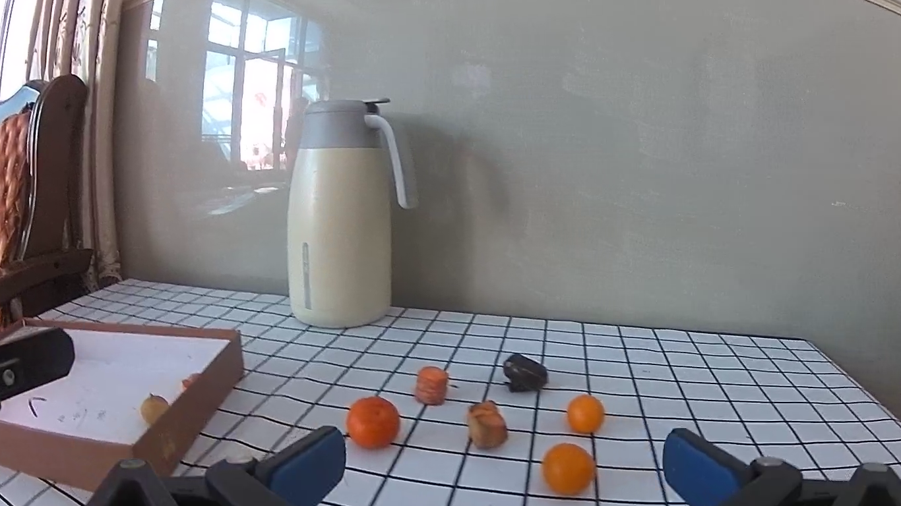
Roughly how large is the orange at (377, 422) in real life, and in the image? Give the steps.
Physical size ~ 4.0 cm
Edges: (345, 422), (400, 422)
Apparent size = 400 - 345 = 55 px
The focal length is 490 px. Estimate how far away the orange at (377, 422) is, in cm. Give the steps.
Depth = focal length * physical size / apparent size = 490 * 4.0 / 55 = 35.6 cm
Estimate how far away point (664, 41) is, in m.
0.565
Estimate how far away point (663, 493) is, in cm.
31.6
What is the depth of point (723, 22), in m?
0.545
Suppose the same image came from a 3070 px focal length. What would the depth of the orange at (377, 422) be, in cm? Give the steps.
Depth = focal length * physical size / apparent size = 3070 * 4.0 / 55 = 223.3 cm
